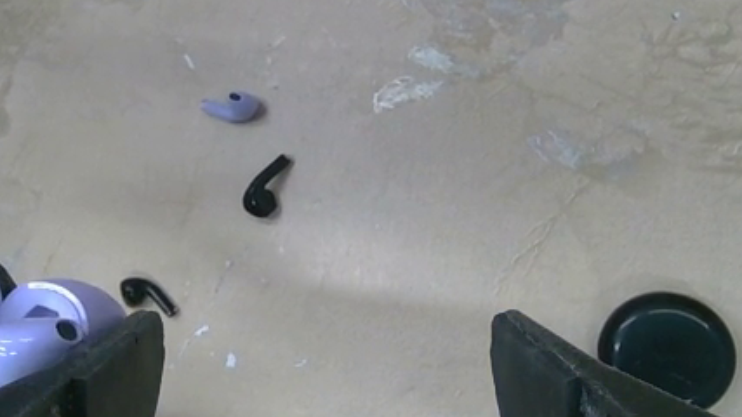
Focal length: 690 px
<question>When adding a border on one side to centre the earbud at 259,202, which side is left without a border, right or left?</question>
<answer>right</answer>
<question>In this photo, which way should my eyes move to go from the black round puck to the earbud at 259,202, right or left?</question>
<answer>left</answer>
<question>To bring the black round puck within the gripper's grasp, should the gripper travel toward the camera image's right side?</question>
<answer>yes</answer>
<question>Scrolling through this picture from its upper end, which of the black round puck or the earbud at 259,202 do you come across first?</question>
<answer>the earbud</answer>
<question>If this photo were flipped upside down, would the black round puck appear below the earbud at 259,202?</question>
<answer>no</answer>
